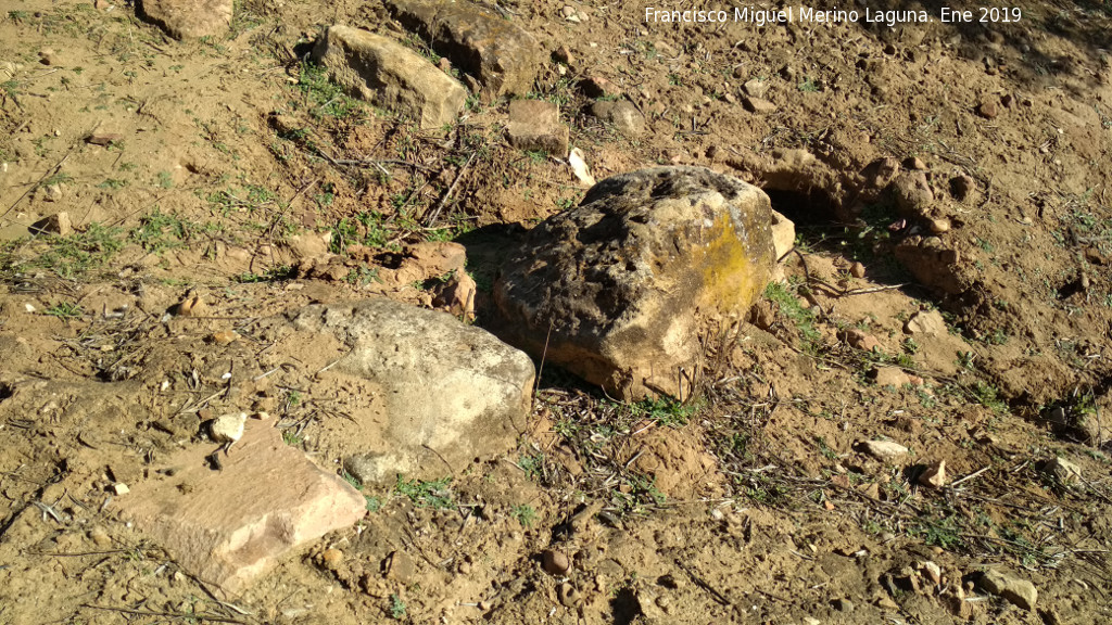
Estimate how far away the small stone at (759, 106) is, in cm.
559.0
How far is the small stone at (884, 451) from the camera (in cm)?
370.3
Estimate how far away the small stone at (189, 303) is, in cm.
332.8
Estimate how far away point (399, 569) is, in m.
2.693
